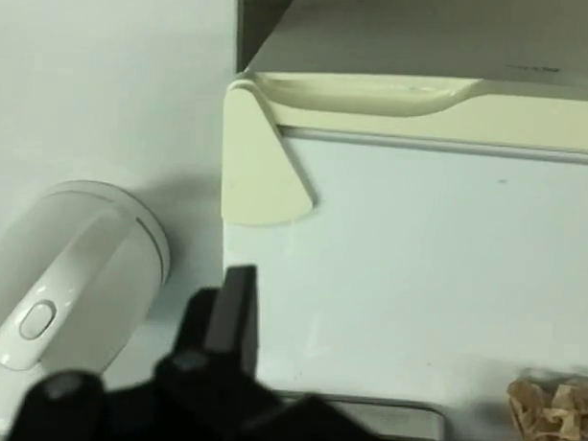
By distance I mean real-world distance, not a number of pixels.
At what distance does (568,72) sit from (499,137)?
3.51 inches

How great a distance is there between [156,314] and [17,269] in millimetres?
210

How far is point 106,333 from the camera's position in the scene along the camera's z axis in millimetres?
621

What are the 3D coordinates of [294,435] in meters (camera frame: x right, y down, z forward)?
(0.000, 0.028, 0.091)

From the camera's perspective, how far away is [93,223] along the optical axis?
617mm

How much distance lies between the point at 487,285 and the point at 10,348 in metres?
0.380

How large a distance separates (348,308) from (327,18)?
1.004 feet

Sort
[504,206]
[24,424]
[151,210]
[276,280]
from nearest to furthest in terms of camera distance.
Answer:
[24,424]
[504,206]
[276,280]
[151,210]

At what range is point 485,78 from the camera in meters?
0.516

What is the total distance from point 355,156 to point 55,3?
32.8 centimetres

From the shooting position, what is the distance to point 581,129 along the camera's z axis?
49.5 centimetres

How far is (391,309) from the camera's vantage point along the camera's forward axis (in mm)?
581

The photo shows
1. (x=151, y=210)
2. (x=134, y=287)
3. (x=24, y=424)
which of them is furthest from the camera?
(x=151, y=210)

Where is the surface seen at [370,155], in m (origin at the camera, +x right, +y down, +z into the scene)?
(0.058, -0.049, 0.527)

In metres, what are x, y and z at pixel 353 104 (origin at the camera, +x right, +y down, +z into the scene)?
(0.045, -0.088, 0.531)

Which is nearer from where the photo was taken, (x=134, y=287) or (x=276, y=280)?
(x=276, y=280)

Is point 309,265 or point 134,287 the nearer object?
point 309,265

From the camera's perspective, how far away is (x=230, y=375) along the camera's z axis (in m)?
0.113

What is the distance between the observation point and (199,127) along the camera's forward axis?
0.684m

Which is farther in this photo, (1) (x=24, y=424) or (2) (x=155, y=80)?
(2) (x=155, y=80)

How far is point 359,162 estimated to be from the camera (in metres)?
0.531

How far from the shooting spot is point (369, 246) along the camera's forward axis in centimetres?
56.0

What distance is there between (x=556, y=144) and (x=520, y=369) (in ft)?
0.649
